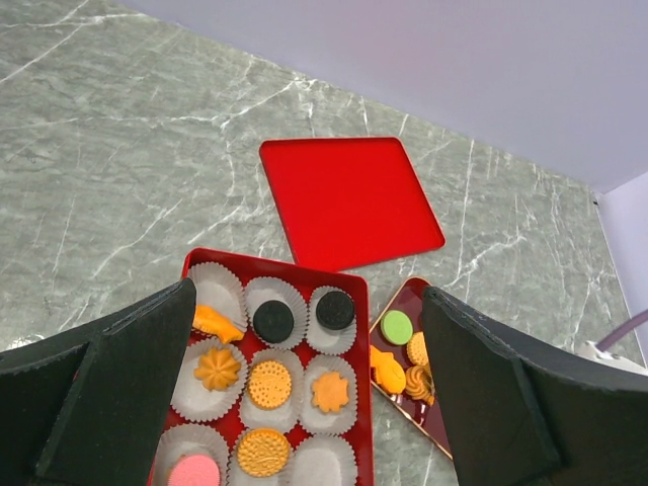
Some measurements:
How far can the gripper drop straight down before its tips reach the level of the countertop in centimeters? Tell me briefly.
To bring its tips level with the countertop, the hand must descend 29.9 cm.
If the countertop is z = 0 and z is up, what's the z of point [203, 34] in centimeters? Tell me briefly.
Point [203, 34] is 0.0 cm above the countertop.
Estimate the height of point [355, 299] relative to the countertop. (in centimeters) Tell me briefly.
Relative to the countertop, the height of point [355, 299] is 3.8 cm.
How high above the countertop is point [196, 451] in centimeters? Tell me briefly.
Measured up from the countertop, point [196, 451] is at 1.7 cm.
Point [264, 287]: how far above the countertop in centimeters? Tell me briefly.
Point [264, 287] is 1.6 cm above the countertop.
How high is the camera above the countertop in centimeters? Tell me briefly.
The camera is 43.2 cm above the countertop.
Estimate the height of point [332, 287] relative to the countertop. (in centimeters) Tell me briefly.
Point [332, 287] is 2.6 cm above the countertop.
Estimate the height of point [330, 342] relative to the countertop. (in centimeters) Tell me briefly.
Relative to the countertop, the height of point [330, 342] is 1.6 cm.
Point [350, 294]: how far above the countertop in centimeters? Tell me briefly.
Measured up from the countertop, point [350, 294] is at 3.1 cm.
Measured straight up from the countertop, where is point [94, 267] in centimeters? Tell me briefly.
Point [94, 267] is 0.0 cm above the countertop.
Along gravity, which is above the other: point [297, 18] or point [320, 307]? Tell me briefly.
Of point [297, 18] and point [320, 307], point [297, 18] is higher.
